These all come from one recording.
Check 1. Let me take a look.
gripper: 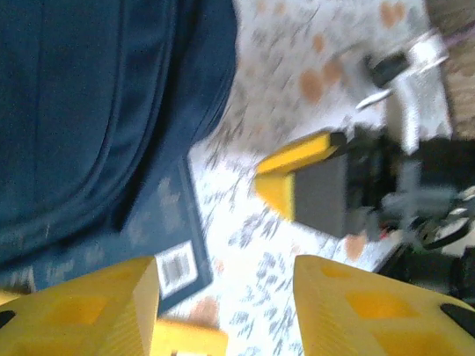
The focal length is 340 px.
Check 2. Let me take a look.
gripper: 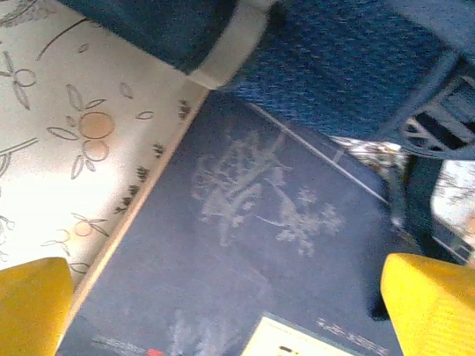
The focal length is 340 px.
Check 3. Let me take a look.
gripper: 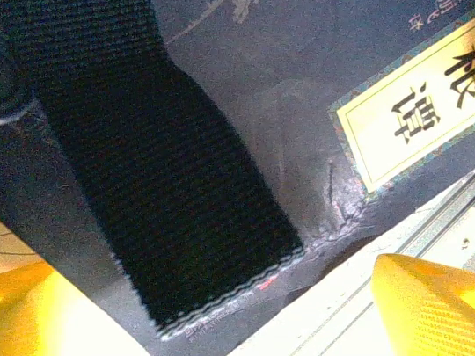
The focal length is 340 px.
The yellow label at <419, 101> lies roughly seven centimetres from the fingertips.
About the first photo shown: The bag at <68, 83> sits eleven centimetres from the gripper's fingertips.
